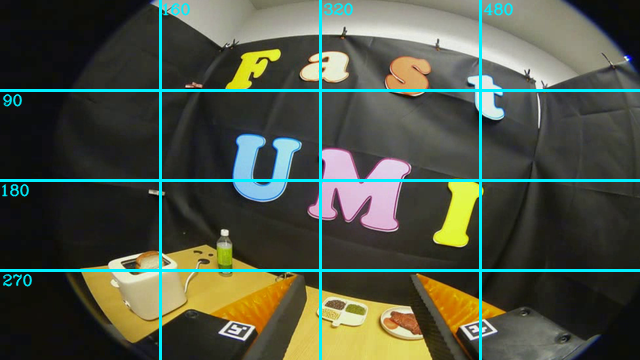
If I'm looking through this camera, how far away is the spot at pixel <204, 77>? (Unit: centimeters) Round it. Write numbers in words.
One hundred eleven centimetres.
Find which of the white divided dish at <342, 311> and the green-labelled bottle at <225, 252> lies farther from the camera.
The green-labelled bottle.
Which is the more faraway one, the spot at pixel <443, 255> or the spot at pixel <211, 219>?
The spot at pixel <211, 219>.
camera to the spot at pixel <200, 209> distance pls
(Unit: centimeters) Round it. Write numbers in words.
One hundred two centimetres.
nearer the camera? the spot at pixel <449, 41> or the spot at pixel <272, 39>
The spot at pixel <449, 41>.
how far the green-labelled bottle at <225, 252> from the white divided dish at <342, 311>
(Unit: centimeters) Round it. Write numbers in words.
Forty-nine centimetres.
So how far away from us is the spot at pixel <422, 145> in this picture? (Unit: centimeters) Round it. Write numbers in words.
Seventy-five centimetres.
